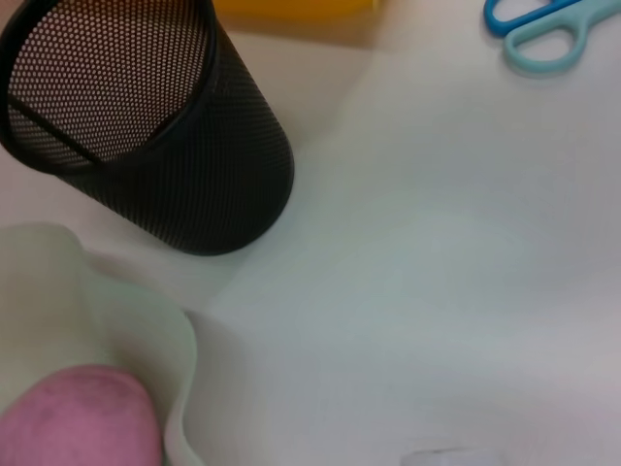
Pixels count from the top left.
the point at (415, 442) observed depth:
23.0 centimetres
the point at (162, 94) observed depth:
26.5 centimetres
the point at (355, 344) observed depth:
24.7 centimetres
